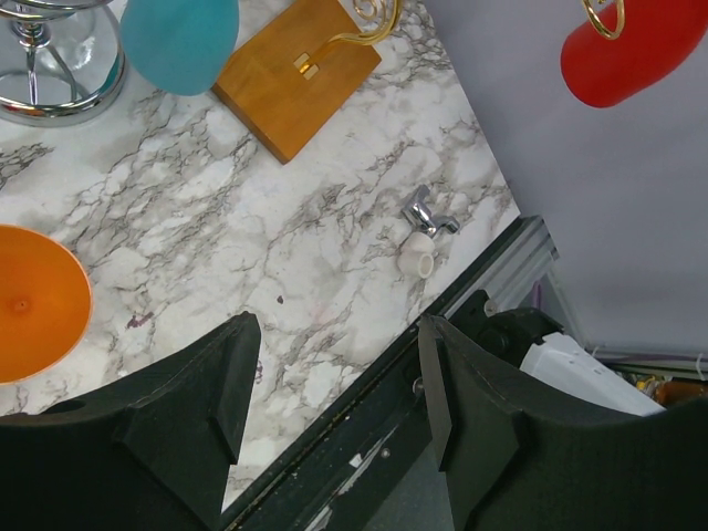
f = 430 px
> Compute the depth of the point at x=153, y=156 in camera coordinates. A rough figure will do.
43cm
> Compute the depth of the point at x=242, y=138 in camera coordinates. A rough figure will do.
48cm
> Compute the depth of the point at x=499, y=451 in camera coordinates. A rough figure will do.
7cm
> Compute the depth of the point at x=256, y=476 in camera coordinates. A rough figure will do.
46cm
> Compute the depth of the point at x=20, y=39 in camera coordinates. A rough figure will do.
36cm
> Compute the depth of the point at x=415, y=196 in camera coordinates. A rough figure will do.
61cm
